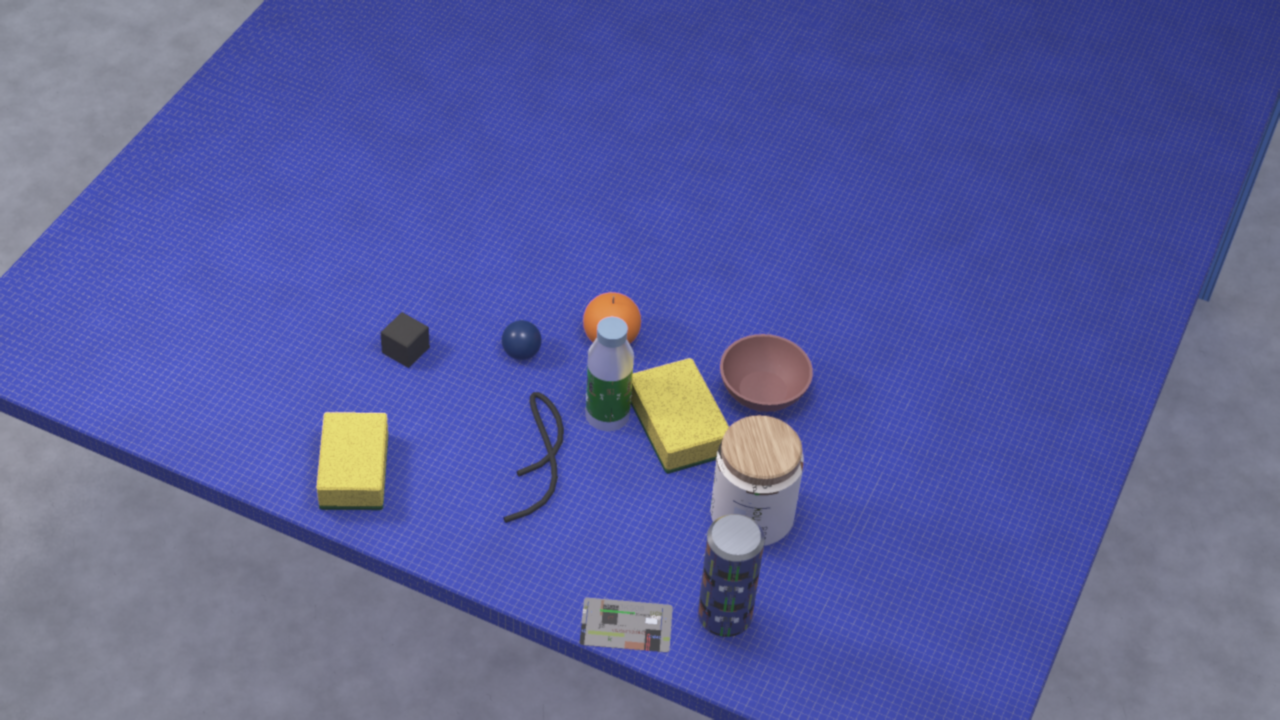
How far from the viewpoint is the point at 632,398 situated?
2116 millimetres

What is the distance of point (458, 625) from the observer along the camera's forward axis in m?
2.680

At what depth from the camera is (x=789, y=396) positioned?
213.7 centimetres

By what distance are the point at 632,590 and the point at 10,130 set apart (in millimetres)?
1726

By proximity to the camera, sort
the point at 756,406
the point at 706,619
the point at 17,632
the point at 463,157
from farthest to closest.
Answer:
1. the point at 17,632
2. the point at 463,157
3. the point at 756,406
4. the point at 706,619

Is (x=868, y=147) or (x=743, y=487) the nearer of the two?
(x=743, y=487)

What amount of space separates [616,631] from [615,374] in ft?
0.861

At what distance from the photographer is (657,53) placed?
2496mm

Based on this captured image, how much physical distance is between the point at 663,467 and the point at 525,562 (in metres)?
0.182

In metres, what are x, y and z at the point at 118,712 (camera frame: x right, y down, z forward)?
(-0.660, 0.446, 2.571)

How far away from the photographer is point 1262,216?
3258 millimetres

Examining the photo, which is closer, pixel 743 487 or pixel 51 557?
pixel 743 487

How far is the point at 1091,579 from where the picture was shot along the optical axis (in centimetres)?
277.6

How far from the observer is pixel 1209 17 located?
102.06 inches

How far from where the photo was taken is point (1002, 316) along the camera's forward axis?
7.336 feet

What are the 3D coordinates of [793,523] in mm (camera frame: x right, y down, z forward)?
(154, 164, 2038)

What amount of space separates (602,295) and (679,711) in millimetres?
696
